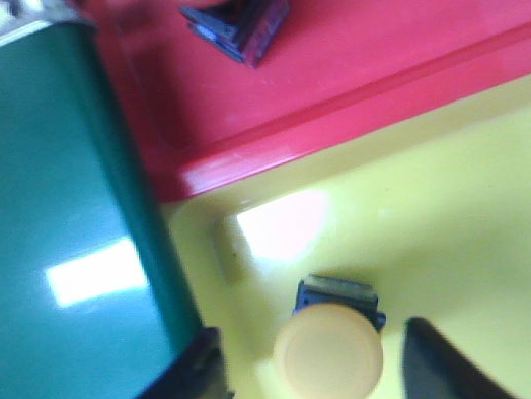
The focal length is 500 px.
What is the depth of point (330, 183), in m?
0.24
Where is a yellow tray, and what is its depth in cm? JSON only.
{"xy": [484, 211], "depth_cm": 23.6}
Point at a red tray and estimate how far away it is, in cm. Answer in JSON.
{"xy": [356, 64], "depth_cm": 23.4}
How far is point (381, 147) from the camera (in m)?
0.23
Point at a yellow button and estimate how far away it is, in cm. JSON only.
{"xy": [328, 358], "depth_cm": 16.9}
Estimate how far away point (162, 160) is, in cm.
23.6
